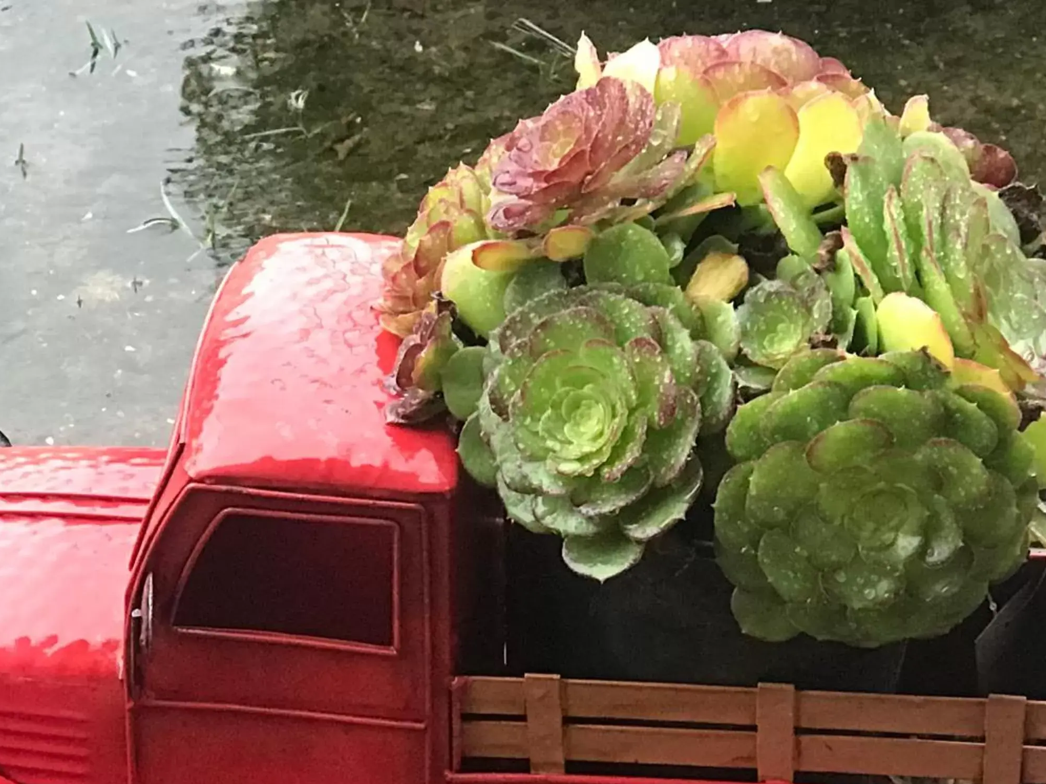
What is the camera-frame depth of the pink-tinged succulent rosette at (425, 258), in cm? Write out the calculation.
Opposite edges: (486, 188), (381, 318)
True span across the line of sight ~ 4.9 cm
Apparent span = sqrt((486 - 381)**2 + (318 - 188)**2) = 167 px
Focal length ~ 1930 px
Distance = focal length * true span / apparent span = 1930 * 4.9 / 167 = 56.6 cm
